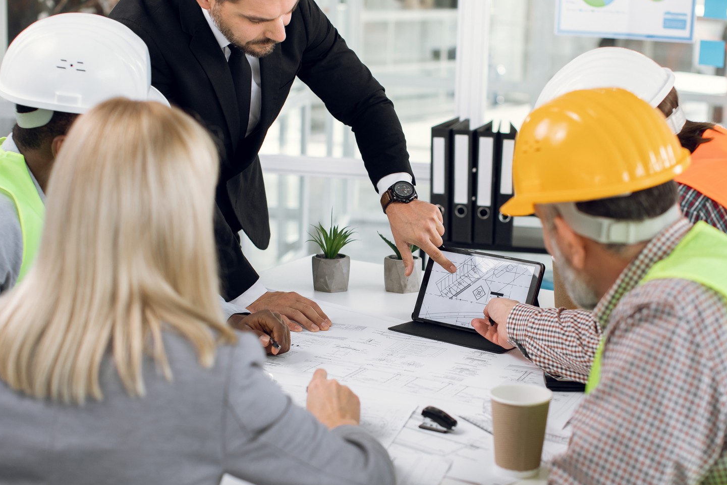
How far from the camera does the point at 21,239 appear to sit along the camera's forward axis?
1.40m

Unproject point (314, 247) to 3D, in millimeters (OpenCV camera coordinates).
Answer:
(-211, 20, 3649)

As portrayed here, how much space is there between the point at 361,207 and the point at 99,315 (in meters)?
4.53

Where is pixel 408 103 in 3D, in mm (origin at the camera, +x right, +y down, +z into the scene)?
(250, -772, 4635)

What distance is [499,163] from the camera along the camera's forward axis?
2.81 metres

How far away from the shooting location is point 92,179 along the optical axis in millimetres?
963

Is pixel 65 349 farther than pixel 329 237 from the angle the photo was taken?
No

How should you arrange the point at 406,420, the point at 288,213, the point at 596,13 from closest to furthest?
the point at 406,420 → the point at 596,13 → the point at 288,213

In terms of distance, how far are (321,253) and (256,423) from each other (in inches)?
48.3

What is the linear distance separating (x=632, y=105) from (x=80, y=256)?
2.34ft

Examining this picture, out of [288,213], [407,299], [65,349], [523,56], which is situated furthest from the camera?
[288,213]

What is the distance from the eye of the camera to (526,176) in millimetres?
1136

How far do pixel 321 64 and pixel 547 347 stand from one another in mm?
1255

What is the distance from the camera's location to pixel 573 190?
106 centimetres

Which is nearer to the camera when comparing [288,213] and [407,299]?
[407,299]

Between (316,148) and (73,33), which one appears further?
(316,148)

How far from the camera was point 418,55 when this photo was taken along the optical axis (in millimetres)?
4643

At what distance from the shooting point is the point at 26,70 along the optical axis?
1525 millimetres

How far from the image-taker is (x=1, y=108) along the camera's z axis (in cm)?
428

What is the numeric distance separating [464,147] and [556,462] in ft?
6.14

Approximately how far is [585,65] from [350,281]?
902mm

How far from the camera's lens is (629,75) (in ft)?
5.32

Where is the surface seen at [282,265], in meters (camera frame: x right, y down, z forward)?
(-0.23, 0.07, 2.44)
